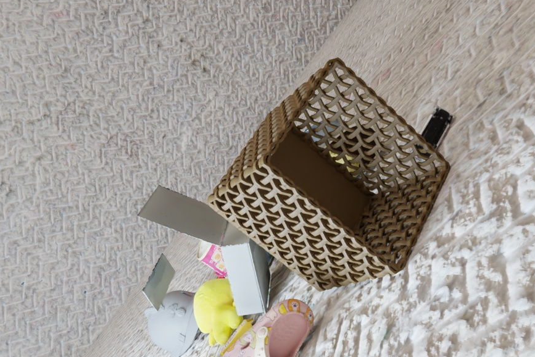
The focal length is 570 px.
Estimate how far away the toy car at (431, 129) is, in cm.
98.6
